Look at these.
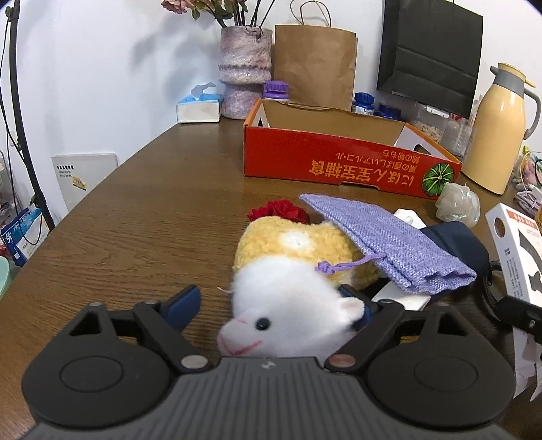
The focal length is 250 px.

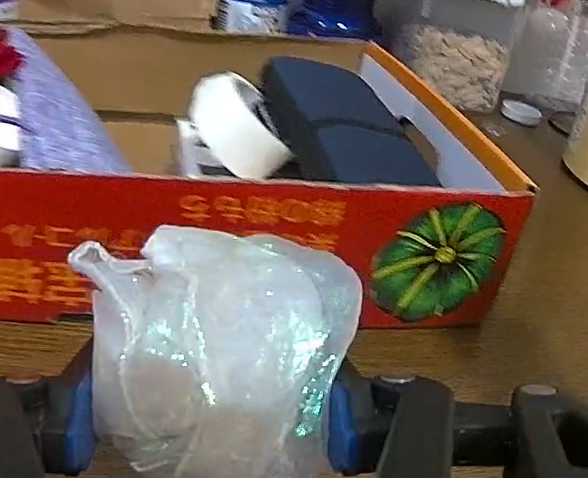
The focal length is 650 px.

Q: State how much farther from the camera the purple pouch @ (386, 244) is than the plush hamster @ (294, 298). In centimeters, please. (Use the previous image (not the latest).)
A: 3.9 centimeters
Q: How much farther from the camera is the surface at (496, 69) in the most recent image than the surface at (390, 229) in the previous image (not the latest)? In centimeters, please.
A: 39.0 centimeters
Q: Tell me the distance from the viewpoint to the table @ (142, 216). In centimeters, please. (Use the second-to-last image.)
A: 24.9 centimeters
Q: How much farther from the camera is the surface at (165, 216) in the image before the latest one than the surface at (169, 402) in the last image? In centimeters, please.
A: 14.2 centimeters
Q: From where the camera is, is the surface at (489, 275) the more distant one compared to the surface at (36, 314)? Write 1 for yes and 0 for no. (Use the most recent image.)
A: 1
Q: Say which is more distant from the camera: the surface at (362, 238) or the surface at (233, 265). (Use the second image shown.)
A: the surface at (362, 238)
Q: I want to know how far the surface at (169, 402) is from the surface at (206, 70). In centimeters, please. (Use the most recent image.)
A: 34.3 centimeters
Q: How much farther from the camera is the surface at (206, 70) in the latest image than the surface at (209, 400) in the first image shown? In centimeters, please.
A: 37.6 centimeters
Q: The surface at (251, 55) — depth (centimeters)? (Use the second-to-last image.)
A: 47.2 centimeters
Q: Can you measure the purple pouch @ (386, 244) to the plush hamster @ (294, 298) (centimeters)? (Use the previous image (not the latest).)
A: 7.5 centimeters
